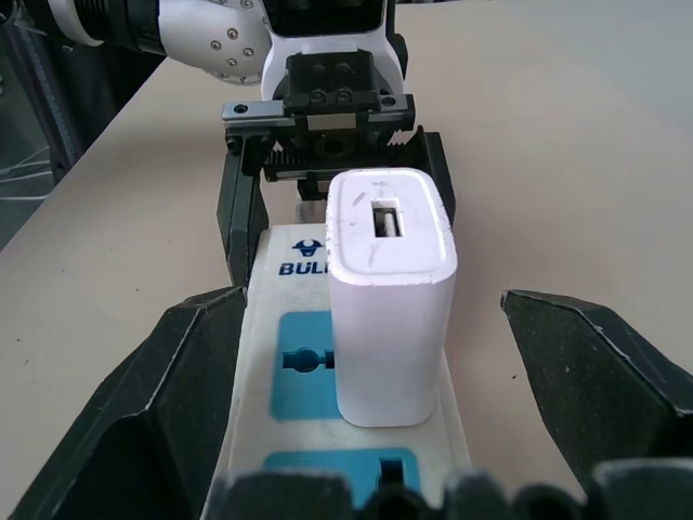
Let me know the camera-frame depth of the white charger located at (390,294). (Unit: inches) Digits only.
3.4
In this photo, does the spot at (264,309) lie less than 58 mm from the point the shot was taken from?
No
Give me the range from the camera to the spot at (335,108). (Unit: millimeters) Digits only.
168
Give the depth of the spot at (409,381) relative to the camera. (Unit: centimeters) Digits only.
10.0
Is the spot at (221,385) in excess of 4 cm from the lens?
Yes
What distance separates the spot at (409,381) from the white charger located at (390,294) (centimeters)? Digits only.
2.7
